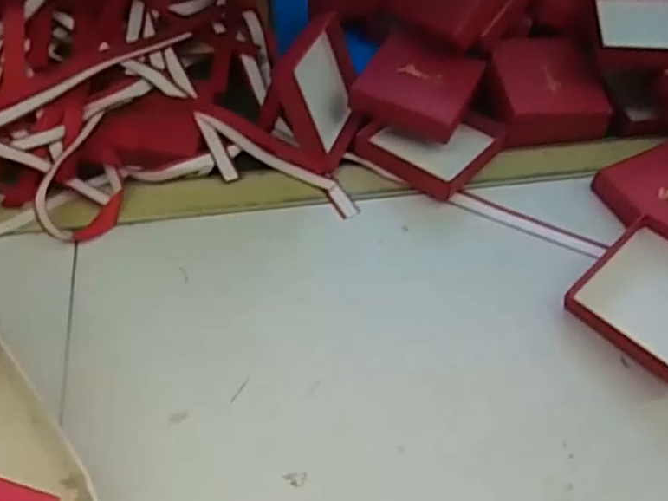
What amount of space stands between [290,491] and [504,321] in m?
0.180

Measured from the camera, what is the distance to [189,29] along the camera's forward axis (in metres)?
0.596

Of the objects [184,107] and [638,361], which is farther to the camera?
[184,107]

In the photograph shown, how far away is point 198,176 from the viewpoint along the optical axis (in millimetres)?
512

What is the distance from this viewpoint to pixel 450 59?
1.824ft

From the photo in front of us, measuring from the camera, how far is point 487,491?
0.383 m

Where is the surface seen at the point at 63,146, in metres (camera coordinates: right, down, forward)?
(-0.217, -0.084, 0.518)

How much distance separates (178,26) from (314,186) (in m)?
0.219

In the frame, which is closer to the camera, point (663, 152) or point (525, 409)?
point (525, 409)

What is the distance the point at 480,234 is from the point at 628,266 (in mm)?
106

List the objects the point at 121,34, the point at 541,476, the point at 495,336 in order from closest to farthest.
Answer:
the point at 541,476 < the point at 495,336 < the point at 121,34

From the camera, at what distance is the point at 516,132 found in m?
0.533

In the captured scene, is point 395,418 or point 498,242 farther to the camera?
point 498,242

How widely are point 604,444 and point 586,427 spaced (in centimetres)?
1.3

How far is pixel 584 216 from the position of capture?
51.1 centimetres

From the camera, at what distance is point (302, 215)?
1.638 feet

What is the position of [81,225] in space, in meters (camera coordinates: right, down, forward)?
(-0.189, -0.018, 0.483)

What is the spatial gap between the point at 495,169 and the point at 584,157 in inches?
2.95

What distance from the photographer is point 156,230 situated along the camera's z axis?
1.595 ft

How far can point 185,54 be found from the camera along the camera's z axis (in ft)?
1.889

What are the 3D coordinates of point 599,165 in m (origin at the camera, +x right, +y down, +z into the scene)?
(0.218, -0.069, 0.525)

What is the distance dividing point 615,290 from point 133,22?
1.548 feet

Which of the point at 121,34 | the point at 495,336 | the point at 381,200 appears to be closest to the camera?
the point at 495,336
